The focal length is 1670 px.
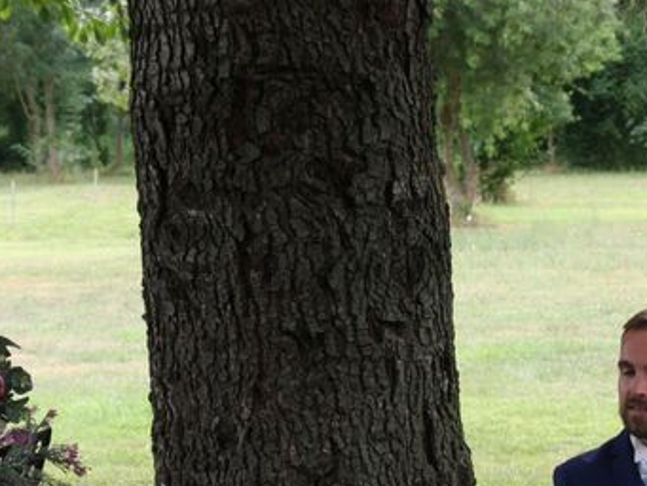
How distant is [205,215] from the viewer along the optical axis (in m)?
5.20

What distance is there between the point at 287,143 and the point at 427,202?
20.1 inches

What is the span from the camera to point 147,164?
17.5 ft

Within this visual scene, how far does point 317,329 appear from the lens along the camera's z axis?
5169 millimetres

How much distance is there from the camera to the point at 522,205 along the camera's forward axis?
118 feet

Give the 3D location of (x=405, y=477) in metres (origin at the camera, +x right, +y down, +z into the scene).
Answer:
(0.26, 0.74, 5.28)

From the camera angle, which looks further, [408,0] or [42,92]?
[42,92]

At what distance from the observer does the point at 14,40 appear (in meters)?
53.7

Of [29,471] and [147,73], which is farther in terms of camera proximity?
[147,73]

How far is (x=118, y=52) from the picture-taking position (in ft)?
107

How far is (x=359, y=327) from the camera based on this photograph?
5.19m

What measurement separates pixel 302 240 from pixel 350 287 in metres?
0.21

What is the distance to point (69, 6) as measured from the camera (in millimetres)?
9233

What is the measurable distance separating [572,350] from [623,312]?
282 cm

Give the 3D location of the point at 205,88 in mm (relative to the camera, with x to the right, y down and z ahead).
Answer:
(-366, -480, 5184)

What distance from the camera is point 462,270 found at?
22.9 meters

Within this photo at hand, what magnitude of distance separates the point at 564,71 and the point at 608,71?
97.4 feet

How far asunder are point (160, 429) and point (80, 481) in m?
5.15

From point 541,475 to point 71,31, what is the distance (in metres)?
4.04

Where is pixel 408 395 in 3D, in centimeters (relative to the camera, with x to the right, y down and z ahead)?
(27, 48, 527)

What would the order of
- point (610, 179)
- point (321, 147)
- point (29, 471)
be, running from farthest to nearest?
point (610, 179) > point (321, 147) > point (29, 471)

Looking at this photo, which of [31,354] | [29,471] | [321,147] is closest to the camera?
[29,471]

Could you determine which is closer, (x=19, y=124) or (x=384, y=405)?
(x=384, y=405)
